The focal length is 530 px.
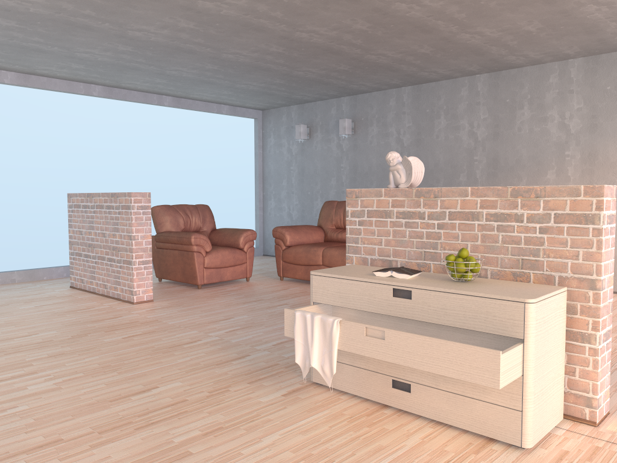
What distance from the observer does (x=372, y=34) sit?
15.8 feet

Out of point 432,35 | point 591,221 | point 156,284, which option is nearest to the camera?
point 591,221

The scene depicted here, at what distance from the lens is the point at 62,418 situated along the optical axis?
2.45 m

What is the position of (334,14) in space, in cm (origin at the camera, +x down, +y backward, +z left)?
(-174, -428, -21)

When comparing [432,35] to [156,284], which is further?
[156,284]

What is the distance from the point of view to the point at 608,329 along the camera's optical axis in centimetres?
241

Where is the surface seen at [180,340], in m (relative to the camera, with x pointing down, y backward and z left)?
(0.77, -3.78, 0.91)

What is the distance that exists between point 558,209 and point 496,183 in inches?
162

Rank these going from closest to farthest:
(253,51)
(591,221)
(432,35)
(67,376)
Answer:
1. (591,221)
2. (67,376)
3. (432,35)
4. (253,51)

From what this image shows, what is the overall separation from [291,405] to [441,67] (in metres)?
4.67

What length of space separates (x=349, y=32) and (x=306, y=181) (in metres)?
3.82

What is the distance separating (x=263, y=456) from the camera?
6.83 feet

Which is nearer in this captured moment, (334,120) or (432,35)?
(432,35)

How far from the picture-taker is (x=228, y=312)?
4.68 metres

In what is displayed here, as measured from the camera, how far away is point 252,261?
6.40 meters

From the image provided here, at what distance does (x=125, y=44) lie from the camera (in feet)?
16.8

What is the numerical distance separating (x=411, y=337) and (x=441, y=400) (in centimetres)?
38

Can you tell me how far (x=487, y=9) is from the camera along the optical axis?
418 centimetres

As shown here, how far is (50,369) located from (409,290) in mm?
2162

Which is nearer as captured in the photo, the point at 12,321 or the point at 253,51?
the point at 12,321

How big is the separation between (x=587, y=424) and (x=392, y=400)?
0.86 meters

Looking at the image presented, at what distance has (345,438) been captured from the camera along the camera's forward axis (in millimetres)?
2235

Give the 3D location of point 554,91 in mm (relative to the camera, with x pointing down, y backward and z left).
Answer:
(-1528, -5851, -2695)
